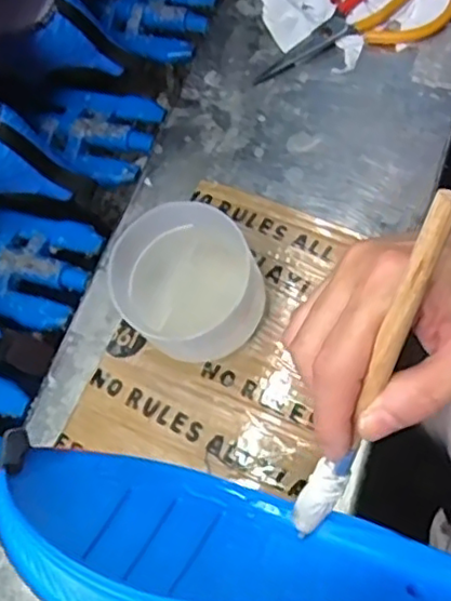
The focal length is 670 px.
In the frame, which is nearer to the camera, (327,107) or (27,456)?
(27,456)

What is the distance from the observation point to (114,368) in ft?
1.640

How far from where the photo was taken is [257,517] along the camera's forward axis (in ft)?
1.118

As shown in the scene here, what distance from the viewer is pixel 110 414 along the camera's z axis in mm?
487

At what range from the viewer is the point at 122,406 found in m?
0.488

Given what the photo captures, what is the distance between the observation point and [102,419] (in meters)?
0.488

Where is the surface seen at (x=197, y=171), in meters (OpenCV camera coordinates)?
(-0.022, -0.106, 0.554)

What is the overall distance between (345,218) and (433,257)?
28.8 centimetres

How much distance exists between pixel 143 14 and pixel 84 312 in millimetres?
331

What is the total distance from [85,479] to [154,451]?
0.140 meters

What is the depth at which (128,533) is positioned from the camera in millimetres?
311

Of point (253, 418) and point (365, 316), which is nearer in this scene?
point (365, 316)

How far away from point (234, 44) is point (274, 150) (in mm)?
127

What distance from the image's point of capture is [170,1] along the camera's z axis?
682 millimetres

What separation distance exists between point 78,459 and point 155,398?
0.480 ft

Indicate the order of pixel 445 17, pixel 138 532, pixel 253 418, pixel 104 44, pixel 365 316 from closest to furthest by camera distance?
1. pixel 365 316
2. pixel 138 532
3. pixel 253 418
4. pixel 445 17
5. pixel 104 44

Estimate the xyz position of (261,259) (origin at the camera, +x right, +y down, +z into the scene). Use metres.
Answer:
(0.027, -0.031, 0.500)

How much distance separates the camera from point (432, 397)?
0.868 feet

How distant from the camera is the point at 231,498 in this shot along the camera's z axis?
1.143ft

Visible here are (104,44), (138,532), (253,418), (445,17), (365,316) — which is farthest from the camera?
(104,44)

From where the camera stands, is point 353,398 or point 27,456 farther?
point 27,456

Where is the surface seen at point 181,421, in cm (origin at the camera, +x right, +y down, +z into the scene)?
(-2.8, 8.1, 47.2)

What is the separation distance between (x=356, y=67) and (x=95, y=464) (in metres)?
0.395
